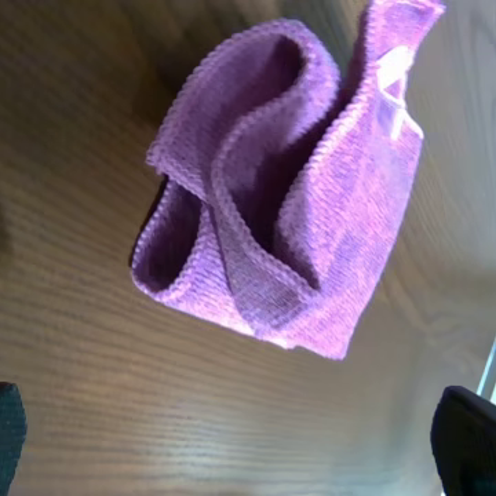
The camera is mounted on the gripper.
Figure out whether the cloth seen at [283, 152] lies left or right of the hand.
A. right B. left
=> A. right
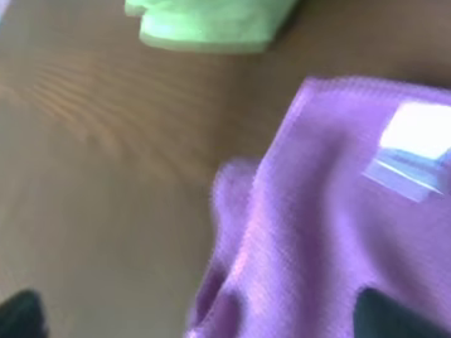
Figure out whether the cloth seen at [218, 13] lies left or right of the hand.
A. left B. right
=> B. right
